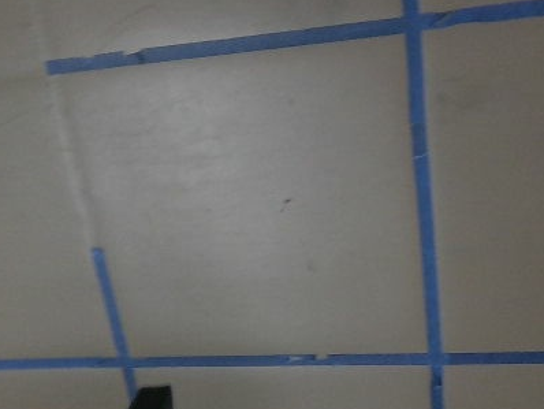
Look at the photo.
What's the spatial distance between point (468, 12) and point (490, 335)?
(A) 22.5 centimetres
(B) 98.6 centimetres
(C) 47.1 centimetres
(D) 206.6 centimetres
A
Looking at this photo, what's the depth of point (468, 12)?
(A) 73.7 centimetres
(B) 36.8 centimetres
B
Please report the distance between the lens and point (127, 141).
(A) 140.6 centimetres
(B) 45.5 centimetres
(C) 80.0 centimetres
(D) 247.1 centimetres
B
Depth reading at point (41, 405)?
(A) 57.3 centimetres
(B) 124.3 centimetres
A
How much distance separates the camera from point (490, 335)?
(A) 44.6 centimetres
(B) 20.8 centimetres
A
